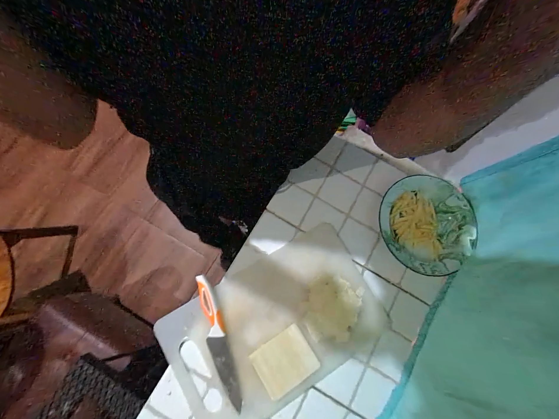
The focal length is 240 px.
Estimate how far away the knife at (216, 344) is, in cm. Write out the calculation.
Edges: (201, 275), (239, 413)
True size parallel to the image plane ~ 26.6 cm
Size in the image = sqrt((239 - 201)**2 + (413 - 275)**2) = 143 px
Distance from the camera = focal length * true size / size in the image = 240 * 26.6 / 143 = 44.6 cm
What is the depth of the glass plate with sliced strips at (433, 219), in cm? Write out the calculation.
Edges: (427, 174), (428, 276)
True size parallel to the image plane ~ 21.7 cm
Size in the image = sqrt((428 - 427)**2 + (276 - 174)**2) = 102 px
Distance from the camera = focal length * true size / size in the image = 240 * 21.7 / 102 = 51.1 cm
